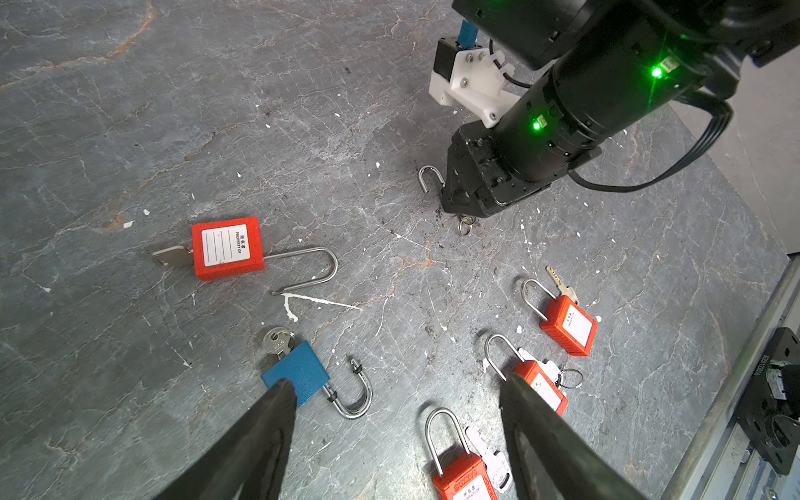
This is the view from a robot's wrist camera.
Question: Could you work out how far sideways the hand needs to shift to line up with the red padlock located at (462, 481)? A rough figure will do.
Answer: 5 cm to the right

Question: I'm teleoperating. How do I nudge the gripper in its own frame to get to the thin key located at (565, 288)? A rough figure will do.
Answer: 19 cm to the right / 11 cm down / 20 cm forward

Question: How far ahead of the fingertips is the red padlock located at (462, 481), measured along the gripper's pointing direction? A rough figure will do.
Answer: 5 cm

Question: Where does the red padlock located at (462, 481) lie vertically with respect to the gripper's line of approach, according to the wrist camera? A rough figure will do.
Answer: 16 cm down

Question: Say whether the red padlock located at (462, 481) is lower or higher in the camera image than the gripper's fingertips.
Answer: lower

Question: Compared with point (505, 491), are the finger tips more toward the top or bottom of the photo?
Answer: top

